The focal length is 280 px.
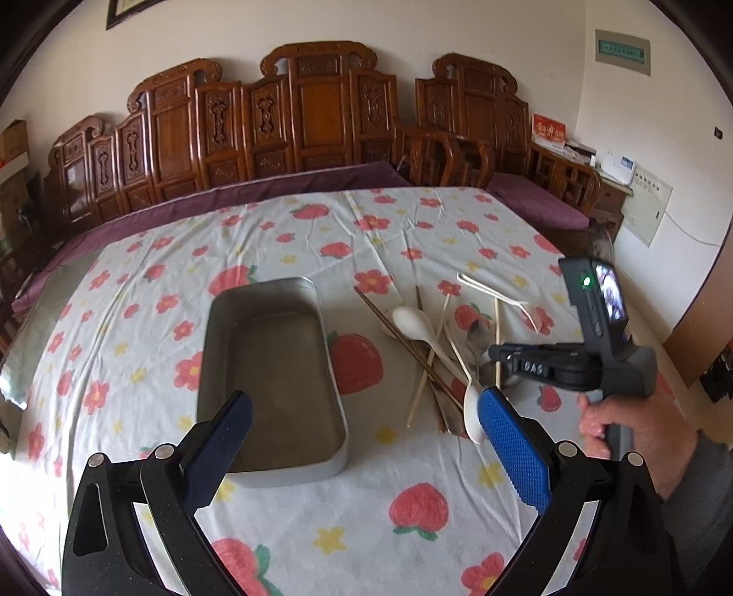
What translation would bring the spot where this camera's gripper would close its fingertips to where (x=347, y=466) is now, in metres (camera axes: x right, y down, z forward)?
(-0.016, 0.098, 0.086)

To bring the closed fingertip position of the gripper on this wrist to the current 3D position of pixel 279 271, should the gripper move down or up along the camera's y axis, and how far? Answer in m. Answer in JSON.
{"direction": "up", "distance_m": 0.096}

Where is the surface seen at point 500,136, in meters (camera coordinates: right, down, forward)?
(0.719, -0.943, 1.174)

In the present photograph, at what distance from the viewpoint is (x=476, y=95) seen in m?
1.04

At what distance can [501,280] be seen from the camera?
40.4cm

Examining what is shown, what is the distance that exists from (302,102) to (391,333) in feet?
3.84

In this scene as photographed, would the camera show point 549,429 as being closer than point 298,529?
No

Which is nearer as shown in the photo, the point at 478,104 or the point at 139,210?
the point at 139,210

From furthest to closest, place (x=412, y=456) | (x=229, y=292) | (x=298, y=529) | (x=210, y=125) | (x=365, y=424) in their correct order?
(x=210, y=125)
(x=229, y=292)
(x=365, y=424)
(x=412, y=456)
(x=298, y=529)

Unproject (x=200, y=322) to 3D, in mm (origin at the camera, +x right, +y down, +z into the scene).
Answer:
(-220, 15, 330)

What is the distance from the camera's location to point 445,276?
40.5 centimetres

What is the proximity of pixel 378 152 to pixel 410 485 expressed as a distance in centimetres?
129.2

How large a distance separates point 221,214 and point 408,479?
0.63m

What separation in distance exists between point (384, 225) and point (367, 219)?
41 millimetres

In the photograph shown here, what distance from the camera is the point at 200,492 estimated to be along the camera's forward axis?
0.06 metres

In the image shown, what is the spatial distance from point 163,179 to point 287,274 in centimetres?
115.8

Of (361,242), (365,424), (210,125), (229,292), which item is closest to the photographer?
(365,424)

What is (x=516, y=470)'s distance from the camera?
2.89 inches

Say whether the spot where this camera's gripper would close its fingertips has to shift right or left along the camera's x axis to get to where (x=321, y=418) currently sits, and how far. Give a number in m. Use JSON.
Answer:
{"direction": "left", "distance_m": 0.041}

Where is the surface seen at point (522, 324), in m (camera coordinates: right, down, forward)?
(0.210, 0.017, 0.339)

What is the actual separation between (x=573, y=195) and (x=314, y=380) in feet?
4.72

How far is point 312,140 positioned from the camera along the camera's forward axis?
41.74 inches

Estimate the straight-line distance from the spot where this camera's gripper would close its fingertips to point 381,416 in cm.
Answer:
13.9

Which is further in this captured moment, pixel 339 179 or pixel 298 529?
pixel 339 179

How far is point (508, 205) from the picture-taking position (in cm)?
84.9

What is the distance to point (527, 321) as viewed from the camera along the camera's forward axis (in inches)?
13.45

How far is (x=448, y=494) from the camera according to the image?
0.20 m
